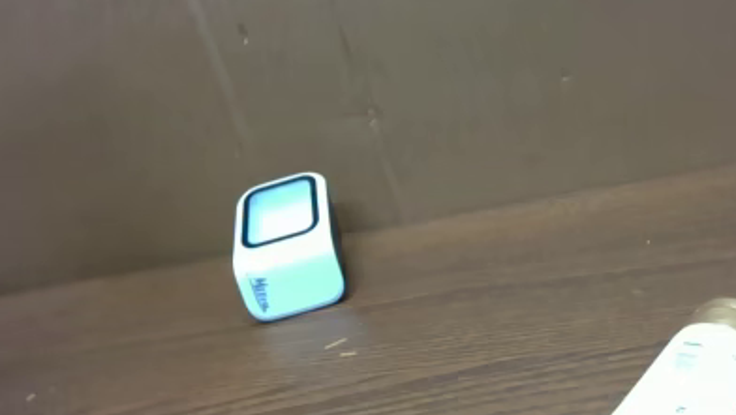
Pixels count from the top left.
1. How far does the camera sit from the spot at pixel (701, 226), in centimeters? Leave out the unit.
47.7
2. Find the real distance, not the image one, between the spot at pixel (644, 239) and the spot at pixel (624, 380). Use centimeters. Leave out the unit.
17.6
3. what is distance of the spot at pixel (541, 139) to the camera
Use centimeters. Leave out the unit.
60.2
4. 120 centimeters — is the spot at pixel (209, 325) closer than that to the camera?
yes
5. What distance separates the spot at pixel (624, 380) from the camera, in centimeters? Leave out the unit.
34.7
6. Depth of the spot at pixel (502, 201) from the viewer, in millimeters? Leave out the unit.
637
